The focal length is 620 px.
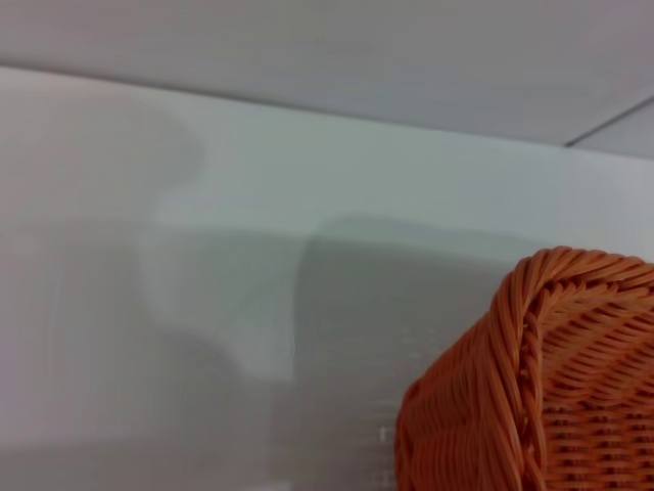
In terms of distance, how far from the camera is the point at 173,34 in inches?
9.57

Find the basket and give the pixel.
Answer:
(552, 378)

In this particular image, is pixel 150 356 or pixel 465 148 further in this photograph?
pixel 465 148

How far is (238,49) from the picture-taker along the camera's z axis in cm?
25.5

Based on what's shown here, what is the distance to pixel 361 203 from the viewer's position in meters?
0.304

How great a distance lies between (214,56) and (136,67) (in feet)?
0.111

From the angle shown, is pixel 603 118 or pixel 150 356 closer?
pixel 150 356

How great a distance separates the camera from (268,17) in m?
0.236

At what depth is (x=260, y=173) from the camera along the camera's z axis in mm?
286

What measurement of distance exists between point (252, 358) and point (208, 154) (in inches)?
3.63

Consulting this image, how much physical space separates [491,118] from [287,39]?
13.1 centimetres

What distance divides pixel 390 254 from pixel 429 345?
0.047 m

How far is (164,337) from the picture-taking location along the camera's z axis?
247mm

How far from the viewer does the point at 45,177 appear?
0.247 meters

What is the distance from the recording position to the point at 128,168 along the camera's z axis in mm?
261

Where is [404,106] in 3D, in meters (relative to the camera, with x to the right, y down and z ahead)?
(0.042, -0.070, 0.310)

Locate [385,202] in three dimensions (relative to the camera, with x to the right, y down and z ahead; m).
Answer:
(0.033, -0.023, 0.310)
